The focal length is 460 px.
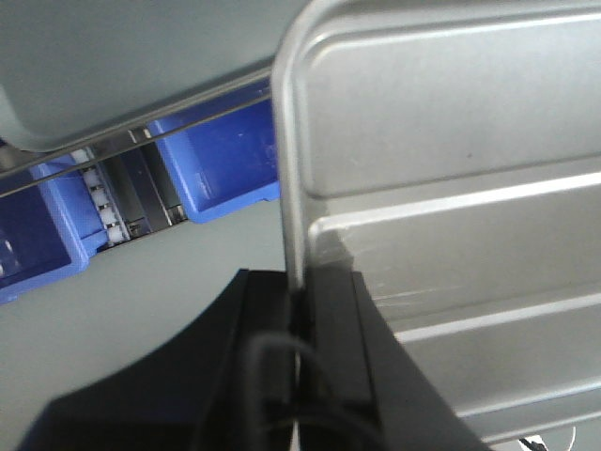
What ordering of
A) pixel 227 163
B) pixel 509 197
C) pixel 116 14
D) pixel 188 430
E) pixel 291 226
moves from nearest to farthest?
pixel 188 430
pixel 291 226
pixel 509 197
pixel 116 14
pixel 227 163

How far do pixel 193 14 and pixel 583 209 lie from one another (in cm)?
24.7

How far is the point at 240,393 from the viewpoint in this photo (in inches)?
2.85

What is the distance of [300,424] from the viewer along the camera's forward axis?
78 mm

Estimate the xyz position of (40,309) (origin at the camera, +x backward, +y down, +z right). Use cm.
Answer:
(-99.7, 22.0, -52.3)

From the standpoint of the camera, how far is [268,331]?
8.9cm

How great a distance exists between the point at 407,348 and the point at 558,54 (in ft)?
0.322

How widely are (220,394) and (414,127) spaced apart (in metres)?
0.091

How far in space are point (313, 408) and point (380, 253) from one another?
7.4cm

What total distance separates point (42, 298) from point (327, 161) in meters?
1.034

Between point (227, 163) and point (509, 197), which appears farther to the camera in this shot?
point (227, 163)

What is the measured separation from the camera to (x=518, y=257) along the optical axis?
15.1 centimetres

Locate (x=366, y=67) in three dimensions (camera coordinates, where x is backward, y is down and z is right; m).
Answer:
(-0.115, -0.034, 0.019)

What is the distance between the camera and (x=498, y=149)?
13.7cm

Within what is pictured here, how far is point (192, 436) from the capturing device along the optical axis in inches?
2.18

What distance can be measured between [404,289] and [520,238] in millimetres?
40

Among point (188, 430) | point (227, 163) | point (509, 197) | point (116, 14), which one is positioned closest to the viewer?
point (188, 430)

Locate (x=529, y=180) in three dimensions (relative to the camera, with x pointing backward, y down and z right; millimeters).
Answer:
(-142, -7, 72)

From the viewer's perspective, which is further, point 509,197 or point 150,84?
point 150,84

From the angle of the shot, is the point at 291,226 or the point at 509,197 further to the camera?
the point at 509,197

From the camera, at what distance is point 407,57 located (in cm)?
11.7

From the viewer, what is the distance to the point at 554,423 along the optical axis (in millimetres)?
170

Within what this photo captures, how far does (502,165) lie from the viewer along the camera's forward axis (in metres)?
0.139
